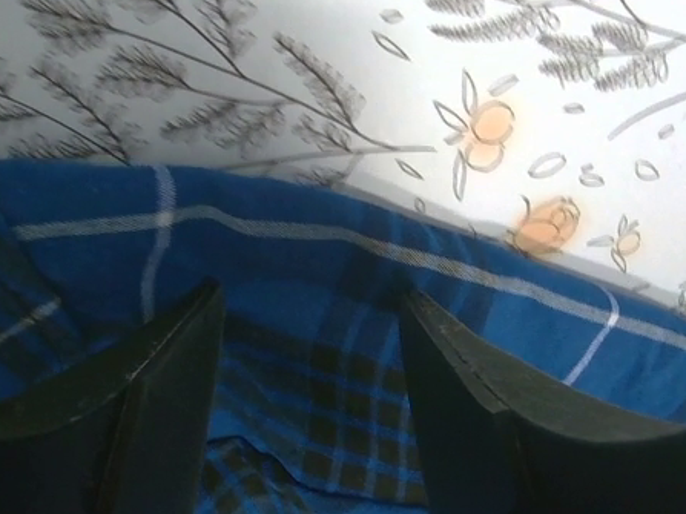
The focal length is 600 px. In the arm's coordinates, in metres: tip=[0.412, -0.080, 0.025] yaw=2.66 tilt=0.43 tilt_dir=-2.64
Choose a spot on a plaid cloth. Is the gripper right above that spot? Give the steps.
Plaid cloth: at (298, 243)
Where the gripper would land: (309, 303)
Gap right in the image ≈ -0.003 m
Gap up in the image ≈ 0.018 m
Image right, in the arm's axes = (cos(yaw), sin(yaw)) = (cos(2.66), sin(2.66)) = (-0.886, 0.463)
Image up, in the arm's axes = (-sin(yaw), cos(yaw)) = (-0.463, -0.886)
Move = gap right × image right + gap up × image up = -0.003 × (-0.886, 0.463) + 0.018 × (-0.463, -0.886) = (-0.006, -0.017) m
New position = tip + move = (0.412, -0.080) + (-0.006, -0.017) = (0.406, -0.097) m
Distance to move = √((-0.006)² + (-0.017)²) = 0.018 m
Lined up (within 0.02 m)? 0.018 < 0.02, so yes
